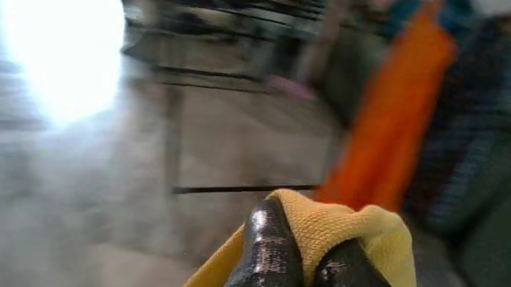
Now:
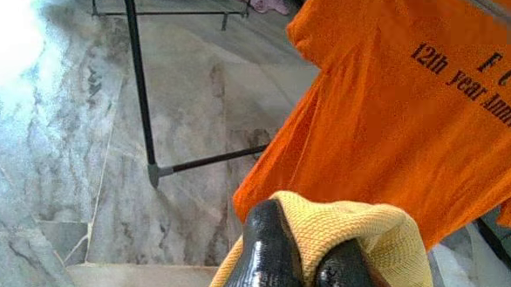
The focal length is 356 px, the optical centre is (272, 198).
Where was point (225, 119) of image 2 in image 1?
[242, 165]
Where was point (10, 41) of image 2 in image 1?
[96, 96]
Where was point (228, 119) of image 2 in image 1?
[244, 166]
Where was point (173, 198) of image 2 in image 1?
[185, 212]
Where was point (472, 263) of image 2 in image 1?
out of view
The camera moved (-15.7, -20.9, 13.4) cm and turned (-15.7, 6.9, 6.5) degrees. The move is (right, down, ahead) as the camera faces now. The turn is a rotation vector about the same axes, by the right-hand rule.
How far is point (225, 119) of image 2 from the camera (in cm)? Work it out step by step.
In image 1: (242, 165)
Lens distortion: small
With the camera's turn undone = (242, 165) rotated by (15.7, -6.9, -6.5) degrees = (185, 66)
Disparity in y = 66 - 119 = -53 px
Pixels from centre = 66 - 198 = -132 px
Depth = (focal length * move down - pixels from centre * move ahead) / disparity = (356 * (-20.9) - (-132) * 13.4) / (-53) = (-7440.4 - (-1768.8)) / (-53) = -5671.6 / (-53) = 107.0 cm
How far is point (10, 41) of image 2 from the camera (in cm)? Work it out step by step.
In image 1: (96, 96)
Lens distortion: small
With the camera's turn undone = (96, 96) rotated by (15.7, -6.9, -6.5) degrees = (-8, -6)
Disparity in y = -6 - 41 = -47 px
Pixels from centre = -6 - 198 = -204 px
Depth = (focal length * move down - pixels from centre * move ahead) / disparity = (356 * (-20.9) - (-204) * 13.4) / (-47) = (-7440.4 - (-2733.6)) / (-47) = -4706.8 / (-47) = 100.1 cm
